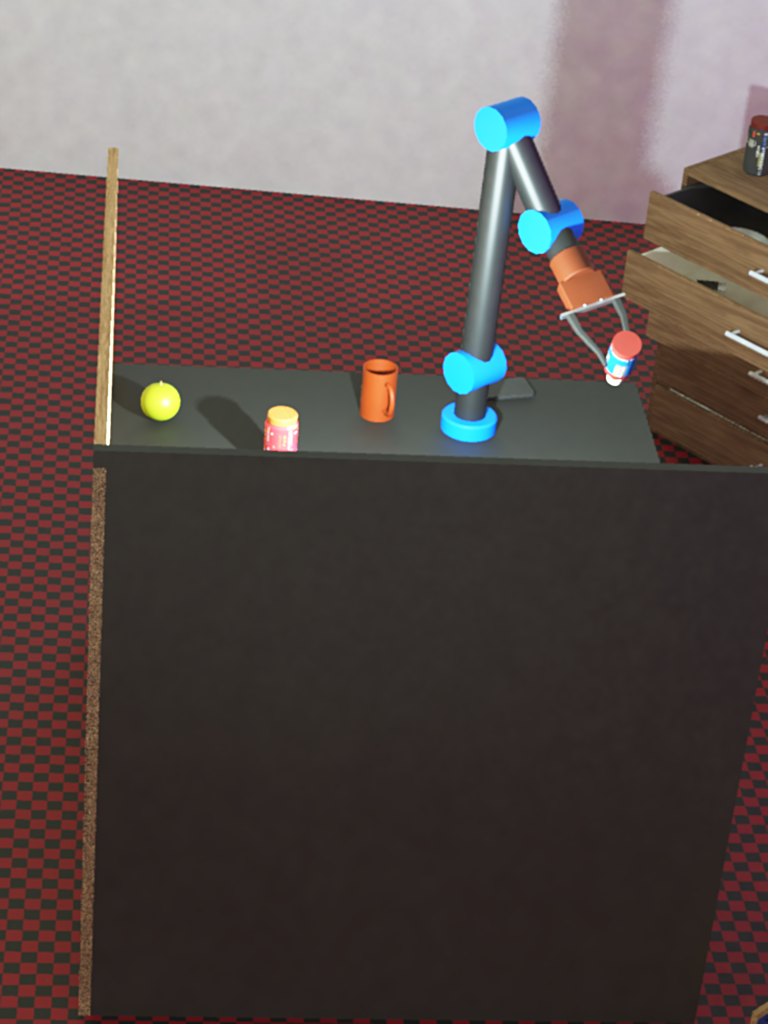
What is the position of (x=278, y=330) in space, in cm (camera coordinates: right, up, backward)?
(-27.6, 47.5, -696.5)

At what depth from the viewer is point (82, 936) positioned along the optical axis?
15.069ft

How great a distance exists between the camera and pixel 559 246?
4945 mm

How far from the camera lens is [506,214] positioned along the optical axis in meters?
4.978

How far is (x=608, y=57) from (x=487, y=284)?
2.583 m

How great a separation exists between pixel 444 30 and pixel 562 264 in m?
2.655

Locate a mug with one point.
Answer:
(378,390)

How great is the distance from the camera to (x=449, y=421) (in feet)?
17.087

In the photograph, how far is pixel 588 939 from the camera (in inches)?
184.07

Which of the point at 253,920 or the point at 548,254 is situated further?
the point at 548,254

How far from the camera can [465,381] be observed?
202.66 inches

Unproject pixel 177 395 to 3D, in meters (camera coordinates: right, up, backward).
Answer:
(-0.401, 0.226, -5.171)

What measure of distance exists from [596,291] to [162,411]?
0.878m

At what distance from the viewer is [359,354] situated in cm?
688.7

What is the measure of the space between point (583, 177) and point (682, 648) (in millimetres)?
3491

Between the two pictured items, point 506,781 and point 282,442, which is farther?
point 282,442

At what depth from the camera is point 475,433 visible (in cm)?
519.8

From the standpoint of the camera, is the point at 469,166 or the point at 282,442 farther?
the point at 469,166
